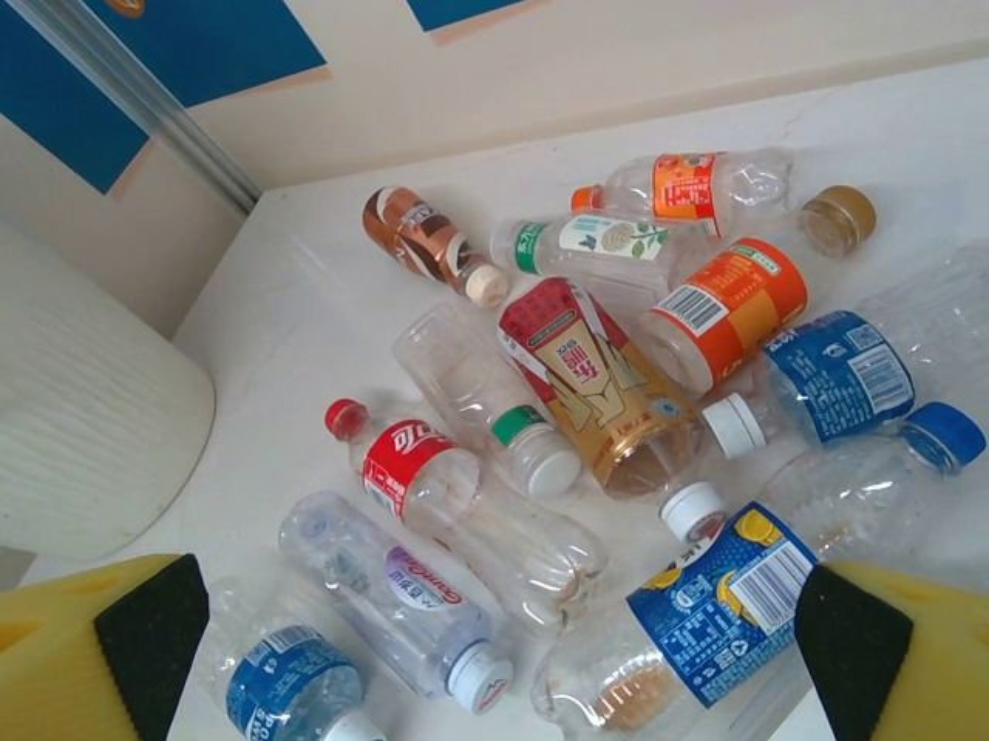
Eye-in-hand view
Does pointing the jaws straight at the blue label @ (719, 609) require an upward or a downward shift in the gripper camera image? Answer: down
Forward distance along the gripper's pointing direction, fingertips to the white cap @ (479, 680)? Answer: about 13.3 cm
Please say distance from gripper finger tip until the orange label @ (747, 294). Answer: about 28.8 cm
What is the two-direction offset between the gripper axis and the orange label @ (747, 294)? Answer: right: 13.7 cm, down: 4.0 cm
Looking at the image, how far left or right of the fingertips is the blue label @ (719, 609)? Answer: right: 9.4 cm
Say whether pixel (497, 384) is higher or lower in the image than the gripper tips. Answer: higher
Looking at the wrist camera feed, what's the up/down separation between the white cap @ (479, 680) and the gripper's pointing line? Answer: down: 20.4 cm
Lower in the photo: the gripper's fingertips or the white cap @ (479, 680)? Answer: the white cap @ (479, 680)
